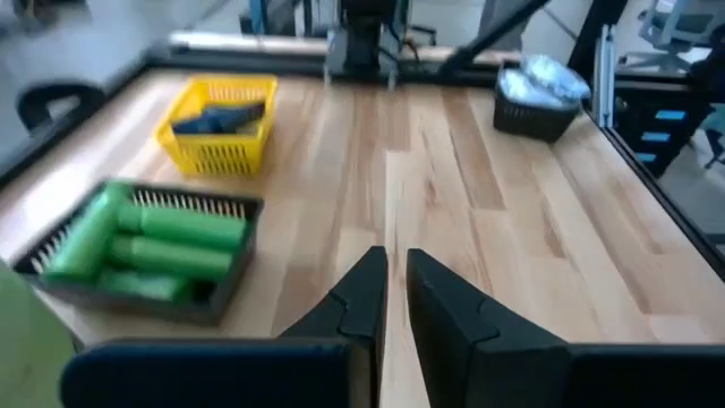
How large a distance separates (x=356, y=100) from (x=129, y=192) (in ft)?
1.194

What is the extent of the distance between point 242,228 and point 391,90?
40.6 cm

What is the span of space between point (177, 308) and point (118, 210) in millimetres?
102

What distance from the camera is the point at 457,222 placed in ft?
1.261

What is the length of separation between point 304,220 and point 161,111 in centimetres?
32.1

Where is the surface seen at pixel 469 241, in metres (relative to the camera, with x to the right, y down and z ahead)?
(0.104, 0.035, 0.364)

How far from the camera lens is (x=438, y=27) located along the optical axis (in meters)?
3.330

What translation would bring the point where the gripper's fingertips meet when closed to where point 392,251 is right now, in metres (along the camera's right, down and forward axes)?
(0.016, 0.023, 0.242)

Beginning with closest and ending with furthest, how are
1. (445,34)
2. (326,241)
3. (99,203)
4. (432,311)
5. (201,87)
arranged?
(432,311), (99,203), (326,241), (201,87), (445,34)

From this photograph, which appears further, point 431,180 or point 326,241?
point 431,180

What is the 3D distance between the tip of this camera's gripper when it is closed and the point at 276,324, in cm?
21.1

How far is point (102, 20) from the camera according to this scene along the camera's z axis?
3273 mm

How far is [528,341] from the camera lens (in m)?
0.057

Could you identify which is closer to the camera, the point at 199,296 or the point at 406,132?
the point at 199,296

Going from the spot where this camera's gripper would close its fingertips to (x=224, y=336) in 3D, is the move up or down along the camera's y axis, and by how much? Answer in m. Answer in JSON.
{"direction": "down", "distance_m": 0.080}

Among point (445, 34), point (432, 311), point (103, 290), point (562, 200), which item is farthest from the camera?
point (445, 34)

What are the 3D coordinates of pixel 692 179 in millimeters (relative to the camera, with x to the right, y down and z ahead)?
(1752, -147, 1939)

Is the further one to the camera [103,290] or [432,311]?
[103,290]

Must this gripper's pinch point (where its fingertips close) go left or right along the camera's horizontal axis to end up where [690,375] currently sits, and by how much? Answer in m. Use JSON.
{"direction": "right", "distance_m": 0.021}

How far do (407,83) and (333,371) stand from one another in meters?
0.643

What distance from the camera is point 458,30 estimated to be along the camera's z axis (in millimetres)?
3324

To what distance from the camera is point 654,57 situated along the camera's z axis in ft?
9.067

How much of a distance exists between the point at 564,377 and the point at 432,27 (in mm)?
3732

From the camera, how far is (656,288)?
0.329 meters

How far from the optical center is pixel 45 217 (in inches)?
14.45

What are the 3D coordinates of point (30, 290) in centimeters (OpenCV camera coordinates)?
(-18.5, 4.6, 20.0)

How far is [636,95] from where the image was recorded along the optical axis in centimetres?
61.5
